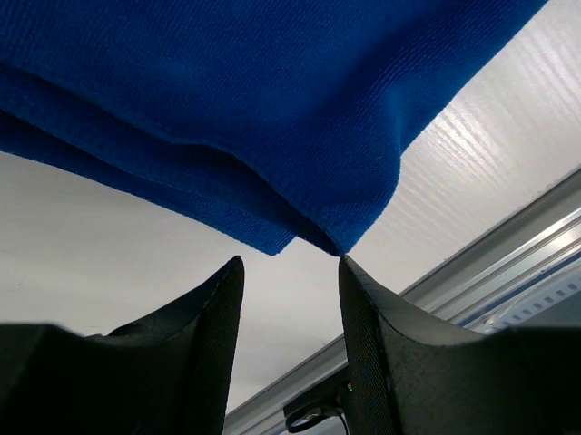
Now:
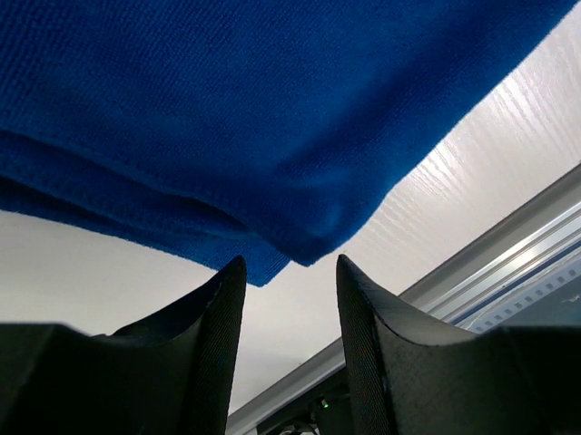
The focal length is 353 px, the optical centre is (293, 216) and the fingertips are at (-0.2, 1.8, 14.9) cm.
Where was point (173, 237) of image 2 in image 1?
[185, 196]
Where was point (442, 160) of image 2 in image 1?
[465, 126]
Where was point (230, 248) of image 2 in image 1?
[241, 213]
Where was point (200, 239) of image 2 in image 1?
[211, 200]
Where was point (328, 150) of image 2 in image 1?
[336, 107]
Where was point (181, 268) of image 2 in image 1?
[193, 233]
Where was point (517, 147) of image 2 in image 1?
[551, 112]
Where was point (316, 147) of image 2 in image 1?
[325, 102]
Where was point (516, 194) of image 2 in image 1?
[553, 167]
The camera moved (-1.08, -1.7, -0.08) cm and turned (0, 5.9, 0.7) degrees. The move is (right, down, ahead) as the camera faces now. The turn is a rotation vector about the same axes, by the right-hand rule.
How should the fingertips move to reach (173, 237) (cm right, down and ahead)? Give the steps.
Match in image 1: (185, 196)
Lens distortion: small
Corrected for the turn = (185, 196) rotated by (0, -5.9, -0.7) degrees = (144, 197)
Disparity in y = 197 − 237 = -40 px
Pixels from centre = 197 − 216 = -19 px
Depth = (focal length × move down − pixels from centre × move ahead) ÷ disparity = (353 × (-1.7) − (-19) × (-0.08)) ÷ (-40) = (-600.1 − 1.52) ÷ (-40) = -601.62 ÷ (-40) = 15.0 cm
Right of the camera = (x − centre x) × depth ÷ focal length = (173 − 293) × 15.0 ÷ 353 = -5.1 cm
Down from the camera = (y − centre y) × depth ÷ focal length = (237 − 216) × 15.0 ÷ 353 = 0.9 cm
From the fingertips = (right, down, depth) − fingertips = (-5.1, 0.9, 15.0) − (-0.2, 1.8, 14.9) = (-4.9, -0.9, 0.1) cm
Between the fingers? maybe
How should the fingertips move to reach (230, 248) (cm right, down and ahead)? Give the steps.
Match in image 1: (241, 213)
Lens distortion: small
Corrected for the turn = (241, 213) rotated by (0, -5.9, -0.7) degrees = (203, 214)
Disparity in y = 214 − 248 = -34 px
Pixels from centre = 214 − 216 = -2 px
Depth = (focal length × move down − pixels from centre × move ahead) ÷ disparity = (353 × (-1.7) − (-2) × (-0.08)) ÷ (-34) = (-600.1 − 0.16) ÷ (-34) = -600.26 ÷ (-34) = 17.7 cm
Right of the camera = (x − centre x) × depth ÷ focal length = (230 − 293) × 17.7 ÷ 353 = -3.2 cm
Down from the camera = (y − centre y) × depth ÷ focal length = (248 − 216) × 17.7 ÷ 353 = 1.6 cm
From the fingertips = (right, down, depth) − fingertips = (-3.2, 1.6, 17.7) − (-0.2, 1.8, 14.9) = (-3.0, -0.2, 2.8) cm
Between the fingers? no
